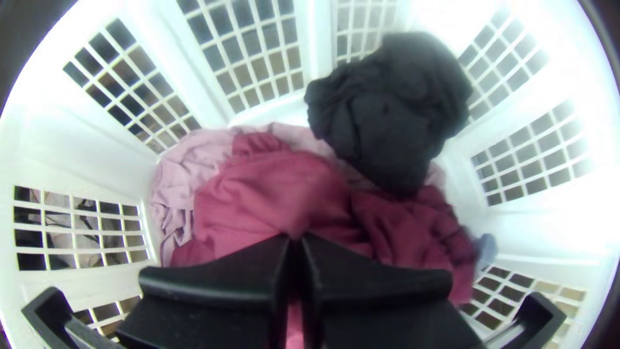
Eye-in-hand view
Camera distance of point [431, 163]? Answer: approx. 0.271 m
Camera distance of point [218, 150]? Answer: approx. 0.275 m
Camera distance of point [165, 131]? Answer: approx. 0.249 m
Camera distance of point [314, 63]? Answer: approx. 0.245 m
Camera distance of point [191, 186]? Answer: approx. 0.264 m
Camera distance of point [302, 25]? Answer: approx. 0.195 m
